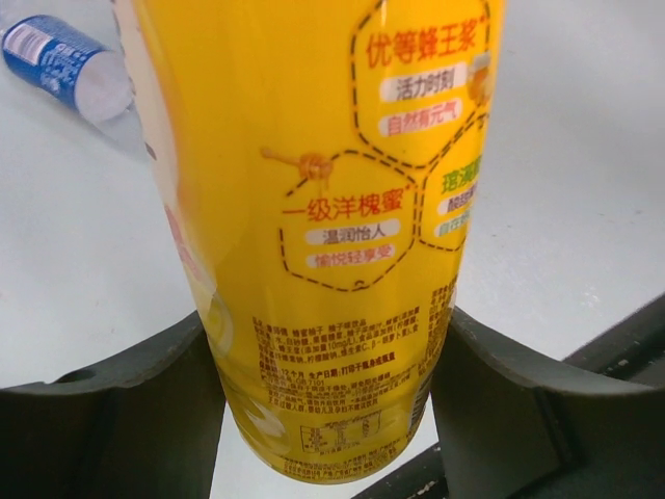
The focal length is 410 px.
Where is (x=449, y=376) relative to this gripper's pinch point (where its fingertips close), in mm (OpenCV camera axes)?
(34, 17, -35)

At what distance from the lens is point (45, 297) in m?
0.35

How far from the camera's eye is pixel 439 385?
0.13 meters

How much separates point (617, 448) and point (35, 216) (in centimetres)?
44.0

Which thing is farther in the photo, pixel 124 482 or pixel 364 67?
pixel 124 482

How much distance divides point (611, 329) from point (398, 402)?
0.27 metres

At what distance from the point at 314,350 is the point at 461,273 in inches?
9.80

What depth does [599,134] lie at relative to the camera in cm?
30.2

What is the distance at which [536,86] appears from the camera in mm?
311

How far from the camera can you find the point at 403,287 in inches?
3.00

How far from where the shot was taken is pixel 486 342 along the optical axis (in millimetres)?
96

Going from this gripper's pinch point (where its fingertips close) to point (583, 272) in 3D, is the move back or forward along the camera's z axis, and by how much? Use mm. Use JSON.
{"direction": "forward", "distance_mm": 147}

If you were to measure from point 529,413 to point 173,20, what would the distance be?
7.9cm

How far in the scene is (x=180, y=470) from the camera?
0.308 feet

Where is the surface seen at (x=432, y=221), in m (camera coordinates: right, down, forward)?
(0.017, -0.005, 0.070)

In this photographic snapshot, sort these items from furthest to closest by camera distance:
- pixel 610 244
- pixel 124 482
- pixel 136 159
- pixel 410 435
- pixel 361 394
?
pixel 136 159, pixel 610 244, pixel 410 435, pixel 361 394, pixel 124 482

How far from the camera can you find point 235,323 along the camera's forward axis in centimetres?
8.1

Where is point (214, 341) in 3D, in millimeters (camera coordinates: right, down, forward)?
(-28, 20, 93)

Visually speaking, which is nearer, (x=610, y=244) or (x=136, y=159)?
(x=610, y=244)

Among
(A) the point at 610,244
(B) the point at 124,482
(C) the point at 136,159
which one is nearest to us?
(B) the point at 124,482

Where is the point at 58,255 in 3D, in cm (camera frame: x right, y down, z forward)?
(-24.5, 0.2, 35.6)

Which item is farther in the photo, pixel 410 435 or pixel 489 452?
pixel 410 435

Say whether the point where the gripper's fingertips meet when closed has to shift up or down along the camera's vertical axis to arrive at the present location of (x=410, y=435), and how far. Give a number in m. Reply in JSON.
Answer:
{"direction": "down", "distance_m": 0.036}

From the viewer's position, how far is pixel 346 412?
95 millimetres

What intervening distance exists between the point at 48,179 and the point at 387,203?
1.333 ft

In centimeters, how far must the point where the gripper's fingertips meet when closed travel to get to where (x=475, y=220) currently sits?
19.8

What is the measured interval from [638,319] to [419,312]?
29.0 centimetres
